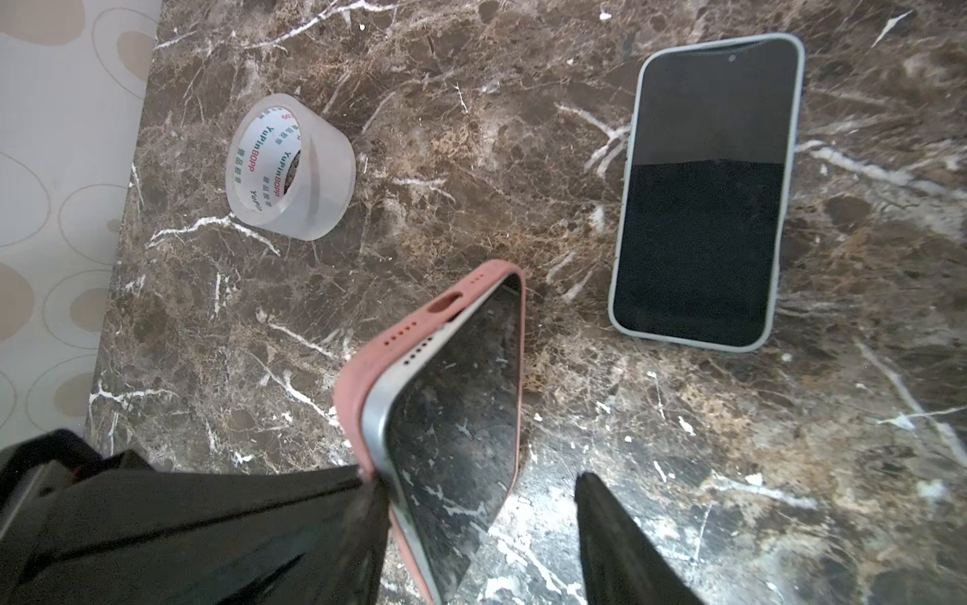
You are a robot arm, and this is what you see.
Question: Bucketing x into two bins where bin 0 is the right half, which does the tape roll fall in, column 0 or column 1?
Answer: column 1

Question: For the tape roll to be deleted by the crop, which half of the frame should be trimmed off, left or right?
Answer: left

